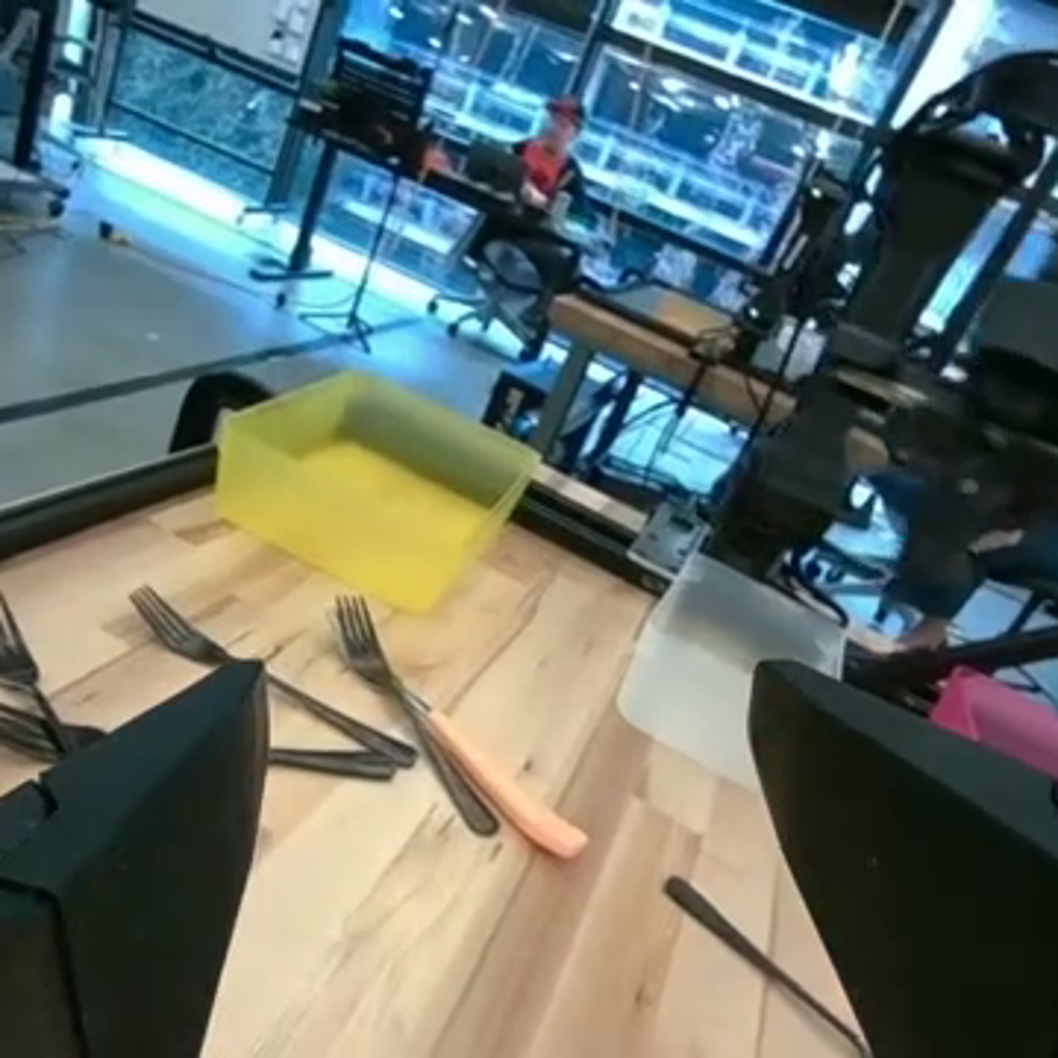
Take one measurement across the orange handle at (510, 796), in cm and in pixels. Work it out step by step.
Actual size ≈ 9.8 cm
Endpoints: (434, 730), (576, 853)
Size in pixels = √((576 - 434)² + (853 - 730)²) = 188 px
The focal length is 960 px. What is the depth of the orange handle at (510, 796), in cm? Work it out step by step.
Depth = focal length × actual size / size in pixels = 960 × 9.8 / 188 = 50.0 cm
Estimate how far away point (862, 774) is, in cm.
8.4
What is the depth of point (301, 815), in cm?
43.3
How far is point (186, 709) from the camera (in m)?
0.091
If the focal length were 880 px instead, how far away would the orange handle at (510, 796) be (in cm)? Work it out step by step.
Depth = focal length × actual size / size in pixels = 880 × 9.8 / 188 = 45.9 cm
